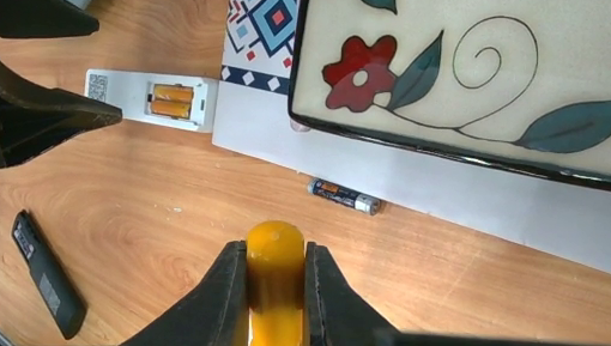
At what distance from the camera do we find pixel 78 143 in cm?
46.1

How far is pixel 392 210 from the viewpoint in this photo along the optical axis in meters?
0.27

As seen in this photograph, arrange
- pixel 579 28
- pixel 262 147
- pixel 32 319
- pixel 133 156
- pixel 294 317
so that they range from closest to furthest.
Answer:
pixel 294 317 < pixel 579 28 < pixel 262 147 < pixel 133 156 < pixel 32 319

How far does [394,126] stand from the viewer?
0.793ft

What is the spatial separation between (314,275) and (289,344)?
4.5cm

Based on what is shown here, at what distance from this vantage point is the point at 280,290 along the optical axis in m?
0.13

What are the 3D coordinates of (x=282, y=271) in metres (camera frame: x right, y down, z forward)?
(-0.006, 0.025, 0.131)

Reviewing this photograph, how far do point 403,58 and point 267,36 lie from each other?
0.321ft

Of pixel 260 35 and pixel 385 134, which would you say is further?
pixel 260 35

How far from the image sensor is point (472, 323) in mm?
241

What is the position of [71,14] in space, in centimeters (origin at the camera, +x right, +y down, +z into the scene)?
(-15.7, -10.6, 33.7)

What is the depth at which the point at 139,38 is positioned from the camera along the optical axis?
0.40 m

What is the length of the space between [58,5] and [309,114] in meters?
0.19

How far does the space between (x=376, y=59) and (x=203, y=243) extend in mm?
179

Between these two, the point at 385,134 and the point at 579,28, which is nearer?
the point at 579,28

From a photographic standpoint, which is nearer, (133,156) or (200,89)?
(200,89)

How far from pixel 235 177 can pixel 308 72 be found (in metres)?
0.10

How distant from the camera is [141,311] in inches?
15.73

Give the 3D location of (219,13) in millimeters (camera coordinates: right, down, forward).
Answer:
(-58, -108, 349)

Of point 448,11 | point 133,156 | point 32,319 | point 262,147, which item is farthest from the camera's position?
point 32,319

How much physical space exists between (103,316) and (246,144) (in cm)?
23.1

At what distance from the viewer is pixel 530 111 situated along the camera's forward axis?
8.29 inches

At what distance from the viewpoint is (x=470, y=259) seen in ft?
0.80
